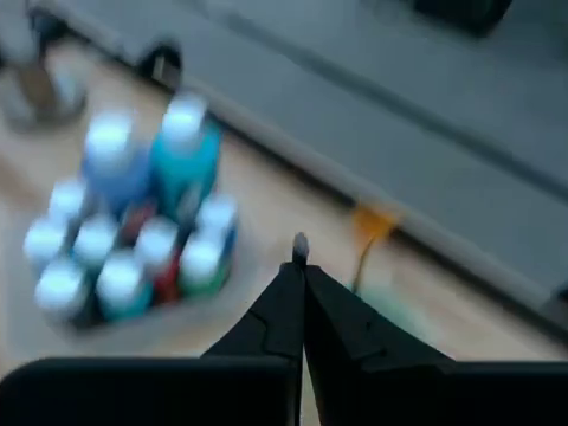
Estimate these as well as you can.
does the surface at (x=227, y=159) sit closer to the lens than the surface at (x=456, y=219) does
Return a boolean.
true
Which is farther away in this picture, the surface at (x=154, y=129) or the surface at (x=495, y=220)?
the surface at (x=495, y=220)
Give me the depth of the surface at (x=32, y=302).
approximately 13 inches
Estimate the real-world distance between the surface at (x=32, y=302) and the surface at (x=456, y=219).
approximately 62 inches
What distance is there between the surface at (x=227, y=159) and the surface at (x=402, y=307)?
approximately 10 inches
